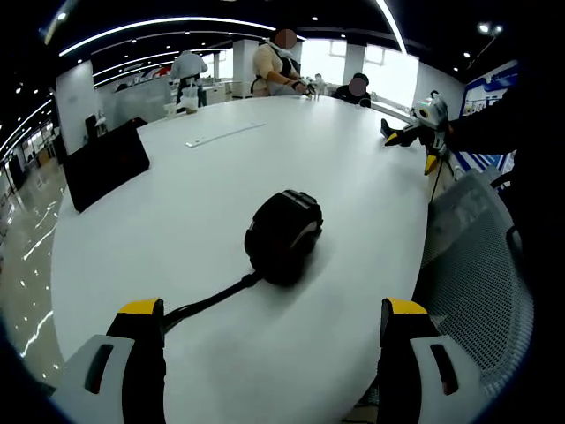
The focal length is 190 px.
From where this photo was taken, how far away is the tape measure seen at x=282, y=233?
A: 6.1 inches
B: 4.0 inches
A: 6.1 inches

Compute the depth of the spot at pixel x=138, y=305 in camera coordinates.
A: 1.3 inches
B: 2.9 inches
C: 2.0 inches
D: 0.9 inches
B: 2.9 inches

What's the camera-distance offset of the spot at pixel x=298, y=164 beyond the spot at pixel x=181, y=347?
A: 10.9 inches
B: 20.0 inches
A: 10.9 inches

Depth-wise, which is further back, the spot at pixel x=290, y=141 or the spot at pixel x=330, y=272?
A: the spot at pixel x=290, y=141
B: the spot at pixel x=330, y=272
A: the spot at pixel x=290, y=141

Where along the depth axis is the spot at pixel x=205, y=96, counting from the camera?
A: 105.0 inches
B: 69.2 inches
C: 45.6 inches
D: 30.1 inches
A: 105.0 inches

